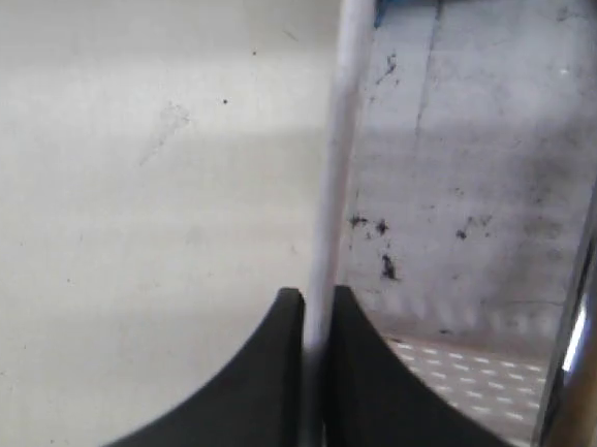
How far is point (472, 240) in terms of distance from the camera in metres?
0.17

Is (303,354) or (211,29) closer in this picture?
(303,354)

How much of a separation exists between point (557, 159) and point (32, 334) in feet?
0.64

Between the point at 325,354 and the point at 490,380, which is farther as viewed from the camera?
the point at 490,380

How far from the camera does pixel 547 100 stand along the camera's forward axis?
0.529 ft

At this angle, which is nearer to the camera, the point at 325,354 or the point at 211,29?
the point at 325,354

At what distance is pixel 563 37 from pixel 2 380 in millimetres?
230

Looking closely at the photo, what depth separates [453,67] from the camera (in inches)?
6.37

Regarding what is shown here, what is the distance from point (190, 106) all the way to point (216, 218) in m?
0.04

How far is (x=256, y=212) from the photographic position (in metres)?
0.18

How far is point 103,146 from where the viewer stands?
0.582 ft

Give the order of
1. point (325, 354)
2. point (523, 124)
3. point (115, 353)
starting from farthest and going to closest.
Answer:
point (115, 353) → point (523, 124) → point (325, 354)

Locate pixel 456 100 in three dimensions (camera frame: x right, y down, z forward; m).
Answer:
(0.051, -0.040, 0.164)

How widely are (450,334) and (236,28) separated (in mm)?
126

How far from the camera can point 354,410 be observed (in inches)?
2.76

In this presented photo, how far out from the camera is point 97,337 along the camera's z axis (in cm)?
19.1

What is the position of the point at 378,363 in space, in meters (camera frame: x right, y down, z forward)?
(0.013, 0.023, 0.085)

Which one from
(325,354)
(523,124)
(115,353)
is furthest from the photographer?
(115,353)

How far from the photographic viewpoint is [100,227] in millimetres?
183

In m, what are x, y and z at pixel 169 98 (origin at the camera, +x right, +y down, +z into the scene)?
(-0.044, -0.043, 0.172)

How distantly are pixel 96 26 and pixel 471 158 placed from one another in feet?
0.43

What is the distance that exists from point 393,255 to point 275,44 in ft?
0.27

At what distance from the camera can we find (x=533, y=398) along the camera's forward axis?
0.18 metres
